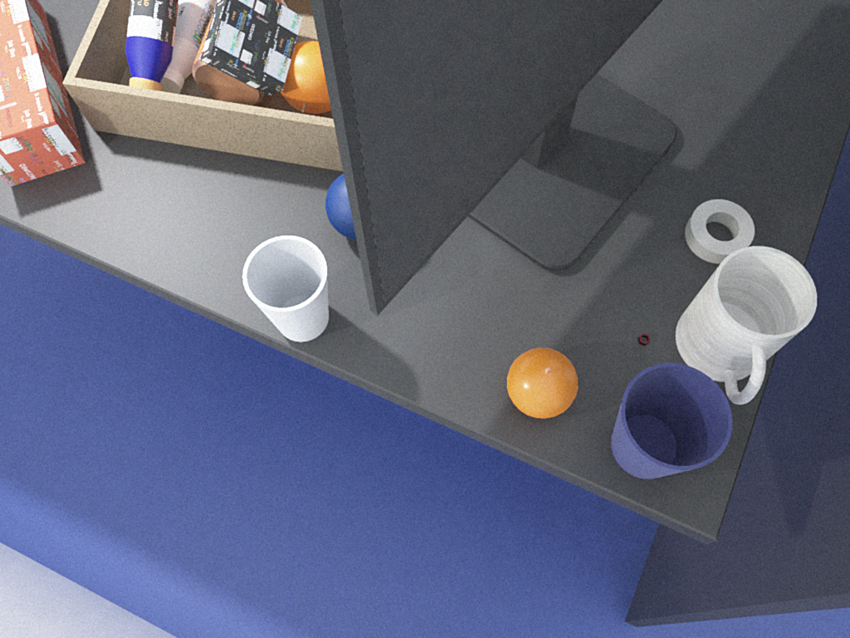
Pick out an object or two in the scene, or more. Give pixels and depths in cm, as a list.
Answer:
- box [252, 41]: 74.9 cm

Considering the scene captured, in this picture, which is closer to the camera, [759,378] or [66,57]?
[759,378]

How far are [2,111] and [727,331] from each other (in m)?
0.691

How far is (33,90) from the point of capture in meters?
0.769

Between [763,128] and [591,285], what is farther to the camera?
[763,128]

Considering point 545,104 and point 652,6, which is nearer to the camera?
point 545,104

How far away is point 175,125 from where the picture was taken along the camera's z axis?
0.798 m

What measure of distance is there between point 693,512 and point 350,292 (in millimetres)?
366

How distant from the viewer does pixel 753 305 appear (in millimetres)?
729

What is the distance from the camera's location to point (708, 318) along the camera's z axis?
2.158ft

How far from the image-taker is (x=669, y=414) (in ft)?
2.266

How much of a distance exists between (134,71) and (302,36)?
0.621 feet

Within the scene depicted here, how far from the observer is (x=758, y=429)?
1.017 m

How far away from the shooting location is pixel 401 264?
610mm

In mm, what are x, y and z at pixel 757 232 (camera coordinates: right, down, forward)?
(327, -85, 782)

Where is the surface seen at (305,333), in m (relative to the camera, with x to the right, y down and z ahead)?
(-0.109, 0.013, 0.720)

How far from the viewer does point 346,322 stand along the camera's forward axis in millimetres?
751

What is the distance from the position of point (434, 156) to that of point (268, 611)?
3.352 ft
